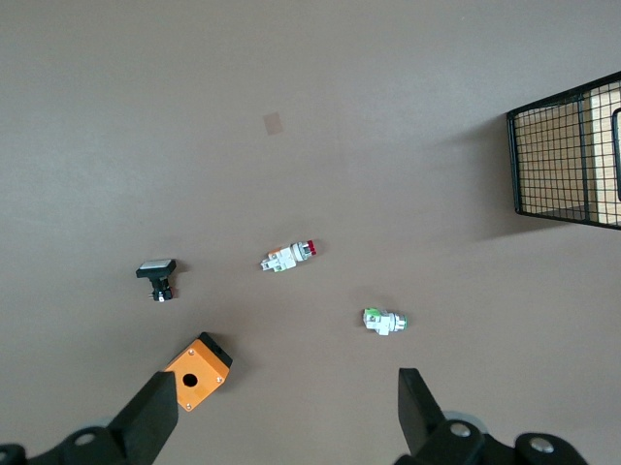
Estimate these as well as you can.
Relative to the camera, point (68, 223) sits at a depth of 0.574 meters.
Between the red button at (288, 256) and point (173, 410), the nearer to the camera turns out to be point (173, 410).
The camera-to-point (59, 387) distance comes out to 0.614 meters.
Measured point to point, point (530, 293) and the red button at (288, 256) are 0.393 meters apart.
